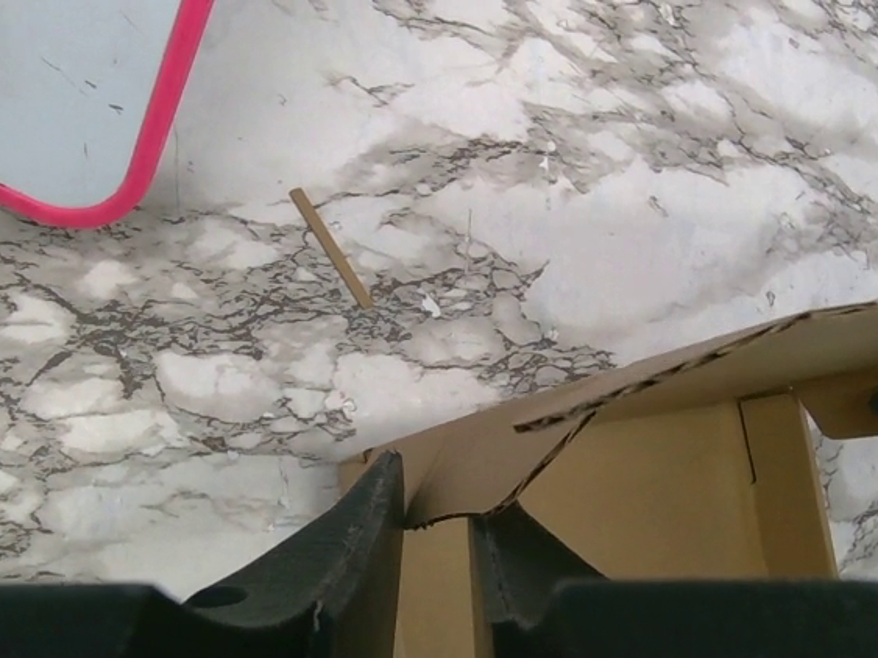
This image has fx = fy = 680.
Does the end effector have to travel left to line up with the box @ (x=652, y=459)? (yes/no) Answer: No.
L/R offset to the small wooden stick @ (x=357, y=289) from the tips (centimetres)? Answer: Left: 3.3 centimetres.
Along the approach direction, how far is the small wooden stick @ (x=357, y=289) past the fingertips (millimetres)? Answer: ~106 millimetres.
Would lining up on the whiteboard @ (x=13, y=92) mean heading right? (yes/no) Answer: No.
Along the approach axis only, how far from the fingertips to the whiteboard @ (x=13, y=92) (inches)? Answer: ~3.2 inches.
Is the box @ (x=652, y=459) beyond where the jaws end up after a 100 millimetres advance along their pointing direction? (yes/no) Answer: No.
